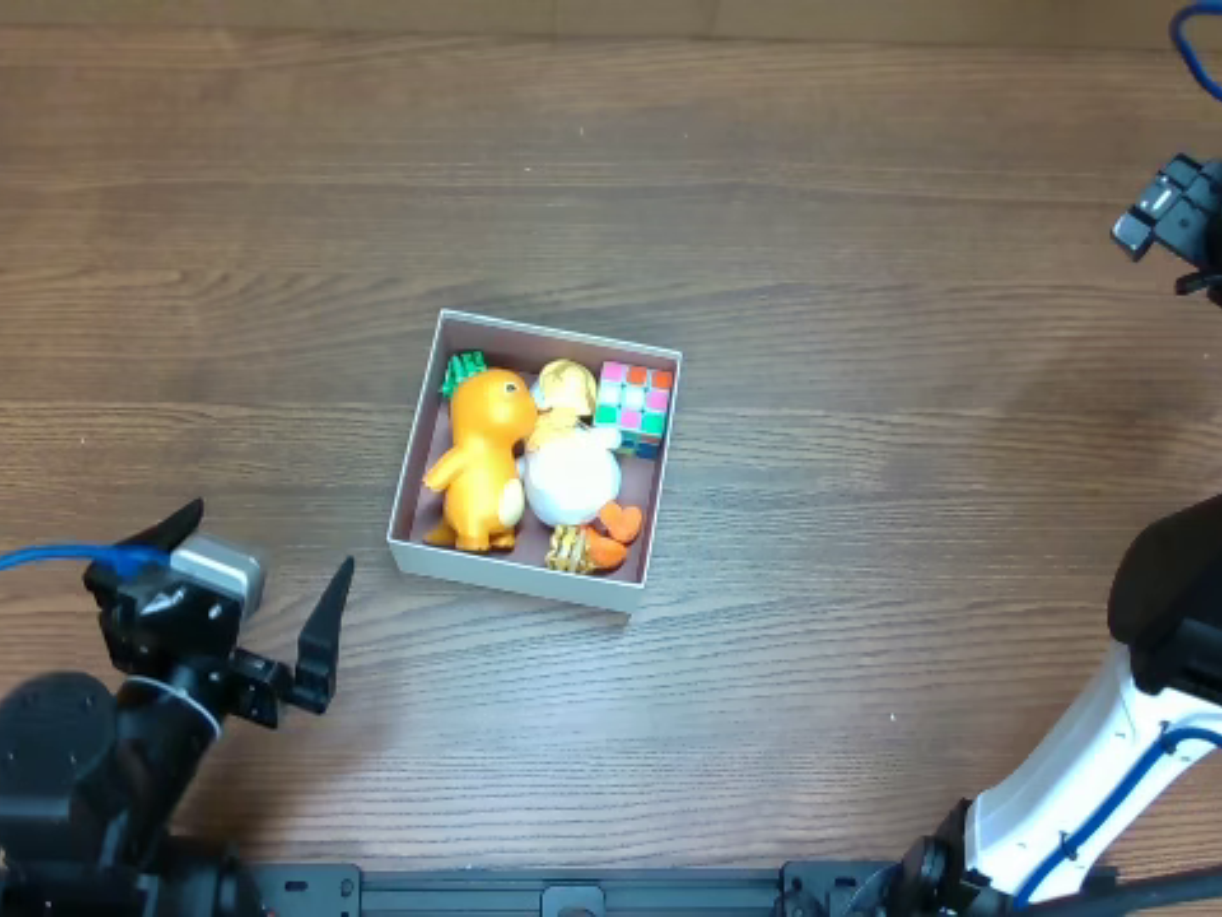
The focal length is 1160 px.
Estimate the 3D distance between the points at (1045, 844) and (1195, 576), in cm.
21.8
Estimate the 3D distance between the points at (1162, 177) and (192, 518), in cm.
64.5
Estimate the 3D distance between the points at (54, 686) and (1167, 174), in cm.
71.3
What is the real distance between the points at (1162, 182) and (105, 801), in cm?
71.1
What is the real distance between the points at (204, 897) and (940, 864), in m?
0.442
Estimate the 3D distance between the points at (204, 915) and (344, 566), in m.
0.216
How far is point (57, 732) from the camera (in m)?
0.511
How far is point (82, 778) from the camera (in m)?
0.505
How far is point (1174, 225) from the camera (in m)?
0.715
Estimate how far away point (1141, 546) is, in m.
0.572
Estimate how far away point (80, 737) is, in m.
0.510
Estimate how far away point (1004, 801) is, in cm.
68.2
